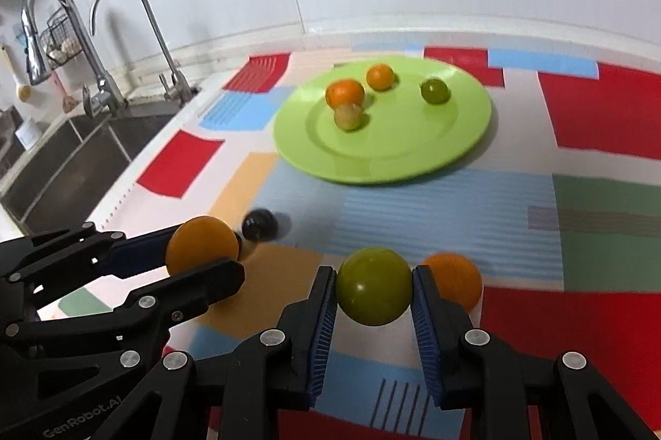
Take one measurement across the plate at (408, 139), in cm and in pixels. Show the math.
Actual size ≈ 21.5 cm
Edges: (274, 138), (491, 102)
Size in the image = √((491 - 274)² + (138 - 102)²) = 220 px
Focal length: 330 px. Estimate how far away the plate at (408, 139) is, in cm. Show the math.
Distance from the camera = focal length · actual size / size in the image = 330 · 21.5 / 220 = 32.2 cm
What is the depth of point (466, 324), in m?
0.085
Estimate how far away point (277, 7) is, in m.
0.444
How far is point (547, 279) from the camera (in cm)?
19.0
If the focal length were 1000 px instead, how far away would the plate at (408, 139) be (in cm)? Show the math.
Distance from the camera = focal length · actual size / size in the image = 1000 · 21.5 / 220 = 97.7 cm
